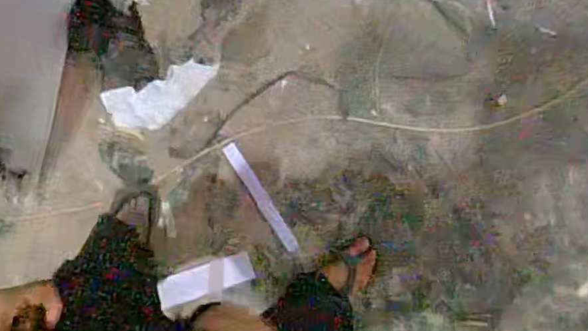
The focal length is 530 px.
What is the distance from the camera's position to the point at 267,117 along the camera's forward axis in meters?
1.426

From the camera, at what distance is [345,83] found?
1431 mm

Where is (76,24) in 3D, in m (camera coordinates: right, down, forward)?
(-0.587, -0.380, 1.406)

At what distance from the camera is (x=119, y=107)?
1443 millimetres

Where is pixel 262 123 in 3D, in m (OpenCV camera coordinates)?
(-0.086, -0.115, 1.420)

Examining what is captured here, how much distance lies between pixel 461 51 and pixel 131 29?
35.39 inches

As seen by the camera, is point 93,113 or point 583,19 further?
point 93,113

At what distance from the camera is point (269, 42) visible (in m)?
1.455

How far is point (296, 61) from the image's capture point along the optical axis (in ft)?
4.729

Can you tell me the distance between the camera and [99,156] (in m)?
1.459

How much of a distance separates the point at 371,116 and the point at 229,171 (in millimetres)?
406

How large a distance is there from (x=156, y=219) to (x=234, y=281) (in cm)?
26.7

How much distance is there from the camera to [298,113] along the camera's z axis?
143.0 centimetres

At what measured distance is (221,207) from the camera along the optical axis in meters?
1.409

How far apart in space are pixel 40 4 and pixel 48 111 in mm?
282

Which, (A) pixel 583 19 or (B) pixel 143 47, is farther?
(B) pixel 143 47

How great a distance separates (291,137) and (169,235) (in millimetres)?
416

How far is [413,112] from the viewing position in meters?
1.421

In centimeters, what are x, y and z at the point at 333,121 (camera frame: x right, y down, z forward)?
(10.5, -11.8, 141.3)

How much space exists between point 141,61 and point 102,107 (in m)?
0.168
